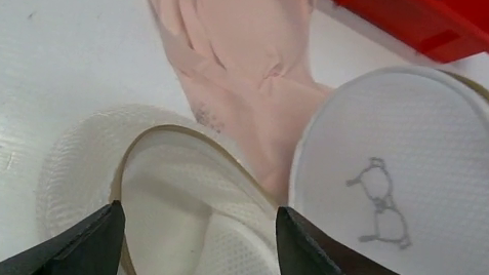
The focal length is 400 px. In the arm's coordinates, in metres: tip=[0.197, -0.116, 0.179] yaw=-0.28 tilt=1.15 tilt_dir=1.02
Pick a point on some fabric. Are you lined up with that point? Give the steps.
Fabric: pixel (233, 14)
Where the gripper would land, going straight down: (90, 227)
Error right in the image ≈ 0.118 m
Error up in the image ≈ 0.205 m
Image right, in the arm's axes = (cos(yaw), sin(yaw)) = (cos(-0.28), sin(-0.28)) = (0.961, -0.276)
Image up, in the arm's axes = (-sin(yaw), cos(yaw)) = (0.276, 0.961)
Move = error right × image right + error up × image up = 0.118 × (0.961, -0.276) + 0.205 × (0.276, 0.961) = (0.170, 0.164) m
Target = tip + move = (0.197, -0.116) + (0.170, 0.164) = (0.367, 0.048) m
Distance to move = √(0.170² + 0.164²) = 0.236 m
Lined up (within 0.02 m)? 0.236 ≥ 0.02, so no
